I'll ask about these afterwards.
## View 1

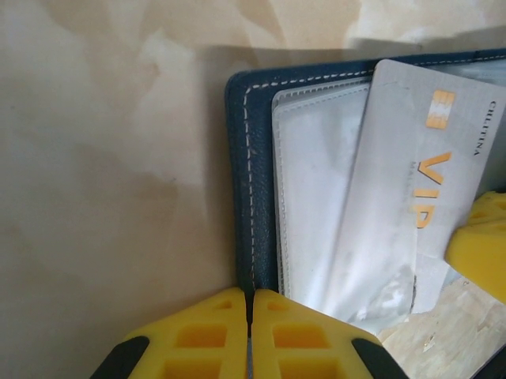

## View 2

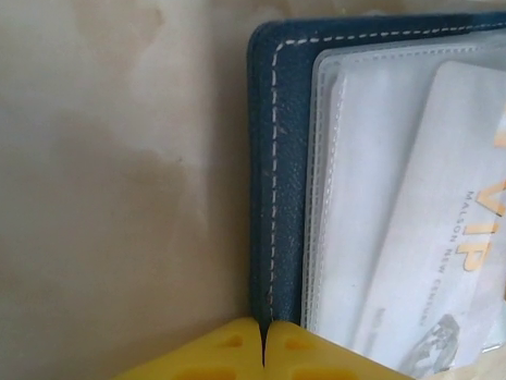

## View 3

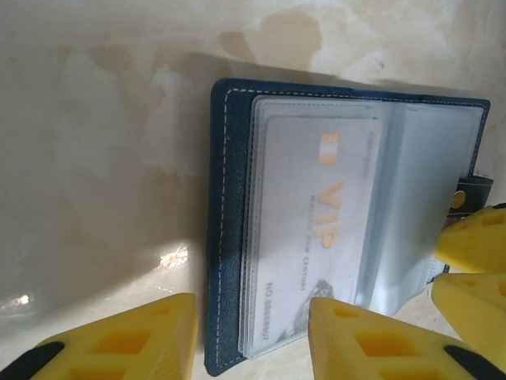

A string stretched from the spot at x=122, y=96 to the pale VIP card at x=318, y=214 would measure 3 inches.
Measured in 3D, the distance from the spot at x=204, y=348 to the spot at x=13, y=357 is 2 inches.
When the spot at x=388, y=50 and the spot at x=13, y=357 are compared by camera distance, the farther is the spot at x=388, y=50.
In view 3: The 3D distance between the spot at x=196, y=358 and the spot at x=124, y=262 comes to 2 inches.
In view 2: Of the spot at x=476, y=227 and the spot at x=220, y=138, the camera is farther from the spot at x=476, y=227.
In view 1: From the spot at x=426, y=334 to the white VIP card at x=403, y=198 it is 6 inches.
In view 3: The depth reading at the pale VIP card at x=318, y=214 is 5 inches.
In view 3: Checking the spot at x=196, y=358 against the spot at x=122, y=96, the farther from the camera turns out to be the spot at x=196, y=358.
